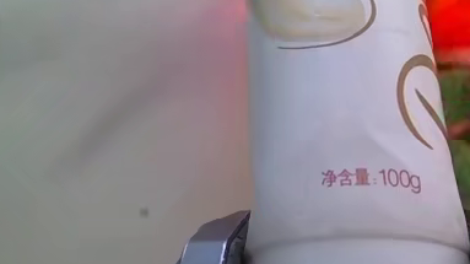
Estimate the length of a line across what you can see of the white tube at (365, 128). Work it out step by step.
Real size ≈ 3.6 cm
Opposite edges: (252, 128), (443, 128)
Size in the image = 443 - 252 = 191 px
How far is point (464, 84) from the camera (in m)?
0.153
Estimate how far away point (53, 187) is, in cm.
19.7
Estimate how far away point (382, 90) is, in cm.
8.6
